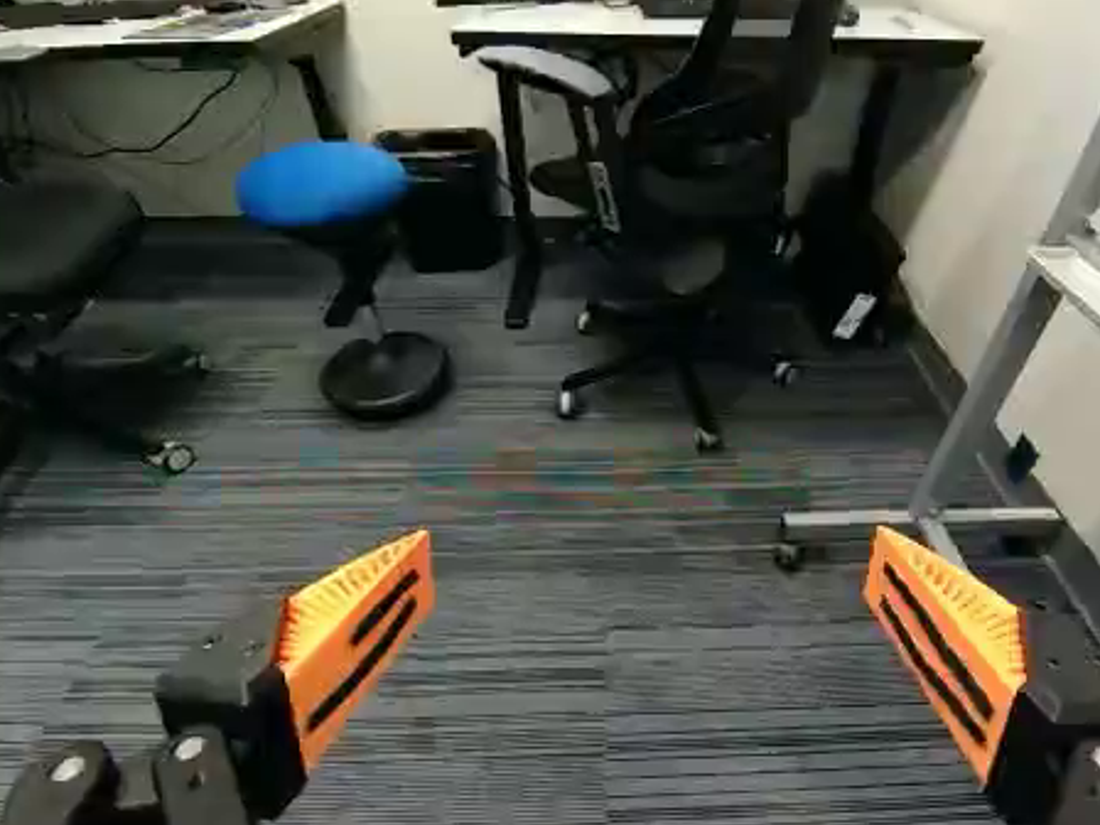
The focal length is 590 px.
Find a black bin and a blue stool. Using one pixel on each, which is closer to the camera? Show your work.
Black bin: pixel (448, 217), depth ≈ 191.8 cm
Blue stool: pixel (327, 192), depth ≈ 110.6 cm
Comparison: 110.6 < 191.8
Closer: blue stool
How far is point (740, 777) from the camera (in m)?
0.89
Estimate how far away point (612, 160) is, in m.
1.06
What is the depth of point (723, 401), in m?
1.56
